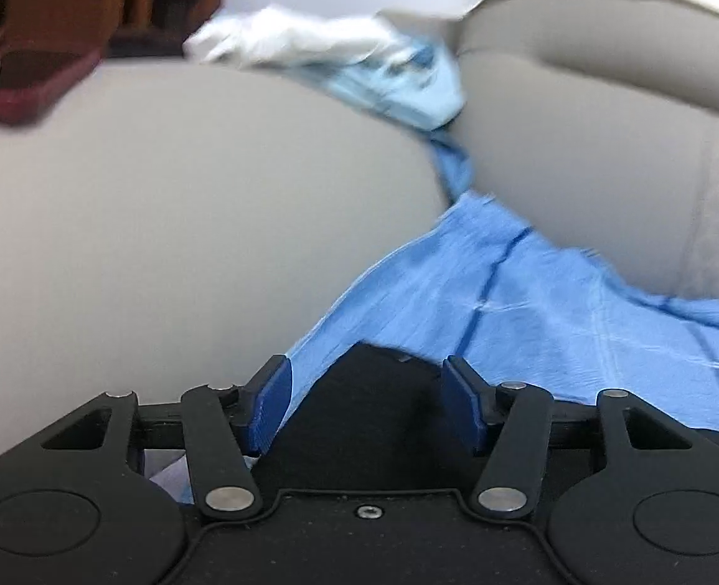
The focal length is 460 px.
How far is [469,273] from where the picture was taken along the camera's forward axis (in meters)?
0.40

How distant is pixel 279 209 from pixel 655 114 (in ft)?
1.45

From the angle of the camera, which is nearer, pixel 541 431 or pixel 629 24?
pixel 541 431

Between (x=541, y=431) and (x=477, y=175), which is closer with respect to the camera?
(x=541, y=431)

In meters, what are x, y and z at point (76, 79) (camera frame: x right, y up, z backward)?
(-0.184, 0.133, -0.236)

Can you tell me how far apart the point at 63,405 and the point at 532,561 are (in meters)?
0.17

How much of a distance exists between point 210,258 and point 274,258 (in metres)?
0.05

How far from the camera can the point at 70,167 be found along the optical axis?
7.23 inches

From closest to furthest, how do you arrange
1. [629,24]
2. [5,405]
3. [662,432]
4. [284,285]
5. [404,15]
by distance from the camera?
[662,432] < [5,405] < [284,285] < [629,24] < [404,15]

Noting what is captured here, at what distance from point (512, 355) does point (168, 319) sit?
0.672 ft

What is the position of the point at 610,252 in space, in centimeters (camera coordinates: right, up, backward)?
(27.4, 3.9, -45.2)

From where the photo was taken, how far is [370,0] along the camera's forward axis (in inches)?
31.91

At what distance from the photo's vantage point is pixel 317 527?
0.190 ft

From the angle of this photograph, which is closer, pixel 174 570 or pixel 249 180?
pixel 174 570

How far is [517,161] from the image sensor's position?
1.624 feet

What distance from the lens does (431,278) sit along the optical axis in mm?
377

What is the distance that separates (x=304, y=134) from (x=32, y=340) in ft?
0.85

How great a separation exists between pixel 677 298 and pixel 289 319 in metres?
0.42

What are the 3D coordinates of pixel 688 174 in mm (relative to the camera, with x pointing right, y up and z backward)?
(362, 123, -405)

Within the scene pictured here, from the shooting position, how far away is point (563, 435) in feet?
0.30

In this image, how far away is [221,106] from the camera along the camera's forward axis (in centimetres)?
30.3

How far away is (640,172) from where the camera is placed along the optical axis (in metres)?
0.43

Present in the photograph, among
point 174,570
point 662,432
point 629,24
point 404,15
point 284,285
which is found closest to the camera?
point 174,570
